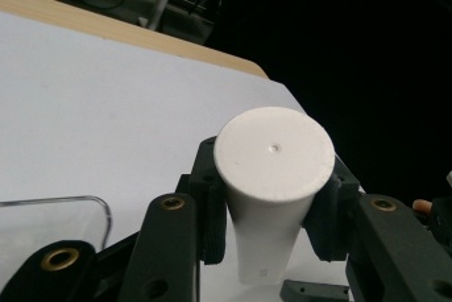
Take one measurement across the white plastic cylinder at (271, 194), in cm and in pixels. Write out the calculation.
Physical span ≈ 2.8 cm
Edges: (228, 204), (324, 184)
Span in the image = sqrt((324 - 228)^2 + (204 - 184)^2) = 98 px
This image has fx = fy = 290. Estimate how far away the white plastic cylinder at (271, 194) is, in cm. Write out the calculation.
Distance = focal length * physical span / span in the image = 290 * 2.8 / 98 = 8.3 cm
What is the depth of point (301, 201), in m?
0.077
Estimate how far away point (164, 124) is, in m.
0.332
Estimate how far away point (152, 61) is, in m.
0.399
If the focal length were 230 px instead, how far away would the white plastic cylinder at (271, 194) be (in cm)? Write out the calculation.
Distance = focal length * physical span / span in the image = 230 * 2.8 / 98 = 6.6 cm
